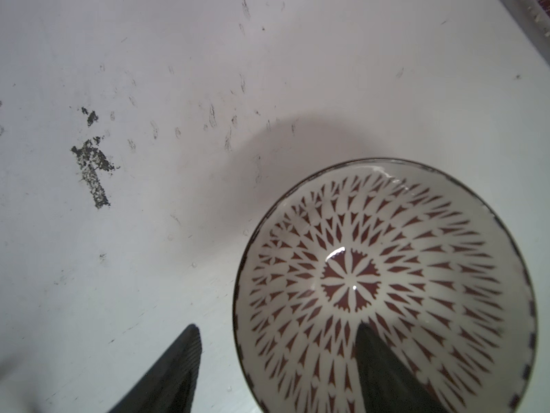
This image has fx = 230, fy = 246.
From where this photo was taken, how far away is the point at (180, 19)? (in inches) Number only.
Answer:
6.4
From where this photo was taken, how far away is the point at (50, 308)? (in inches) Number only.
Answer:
6.4
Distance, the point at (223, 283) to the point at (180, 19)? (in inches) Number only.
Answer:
6.9
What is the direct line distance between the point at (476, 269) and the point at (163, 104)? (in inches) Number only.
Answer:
7.8
